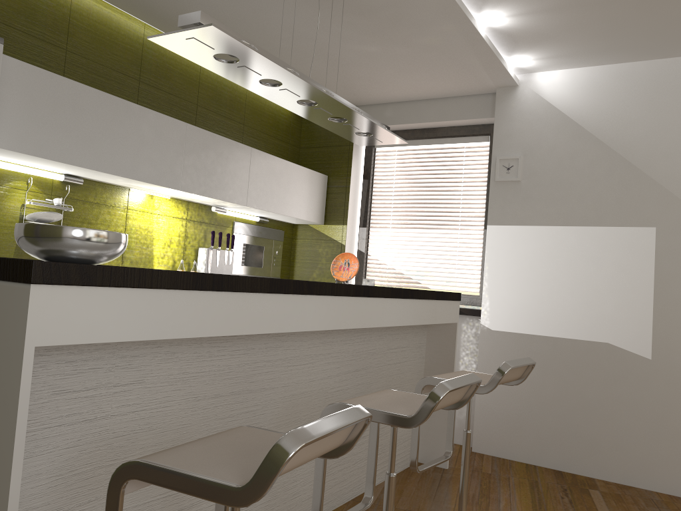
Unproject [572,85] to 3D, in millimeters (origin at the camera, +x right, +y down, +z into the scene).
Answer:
(1613, -1183, 4105)

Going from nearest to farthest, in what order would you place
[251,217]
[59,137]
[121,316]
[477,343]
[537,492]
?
[121,316] → [59,137] → [537,492] → [477,343] → [251,217]

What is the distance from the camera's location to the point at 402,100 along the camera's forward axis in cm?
485

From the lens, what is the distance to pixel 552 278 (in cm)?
407

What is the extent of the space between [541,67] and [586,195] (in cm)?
96

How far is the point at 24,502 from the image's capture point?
61.1 inches

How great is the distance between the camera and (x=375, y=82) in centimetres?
445

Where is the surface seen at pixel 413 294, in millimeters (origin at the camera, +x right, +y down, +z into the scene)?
(397, 210, 3185)

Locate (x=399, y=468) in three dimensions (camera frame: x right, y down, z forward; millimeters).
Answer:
(363, 1312, 3641)

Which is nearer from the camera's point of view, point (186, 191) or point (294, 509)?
point (294, 509)

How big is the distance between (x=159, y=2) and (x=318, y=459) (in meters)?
2.75

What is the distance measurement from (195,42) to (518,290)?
2881 millimetres

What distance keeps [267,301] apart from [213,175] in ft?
6.79

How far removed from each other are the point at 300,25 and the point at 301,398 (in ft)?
7.31

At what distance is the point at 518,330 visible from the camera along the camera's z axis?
4.16 m

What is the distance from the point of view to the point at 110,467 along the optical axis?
1783 mm

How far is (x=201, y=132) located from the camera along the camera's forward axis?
3.83m

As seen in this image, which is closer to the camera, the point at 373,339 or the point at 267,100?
the point at 373,339

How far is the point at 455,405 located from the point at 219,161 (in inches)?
98.5

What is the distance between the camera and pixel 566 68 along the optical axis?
4128 millimetres

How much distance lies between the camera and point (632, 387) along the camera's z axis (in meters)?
3.77

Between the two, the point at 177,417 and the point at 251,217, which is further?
the point at 251,217

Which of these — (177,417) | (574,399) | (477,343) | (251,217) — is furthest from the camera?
(251,217)
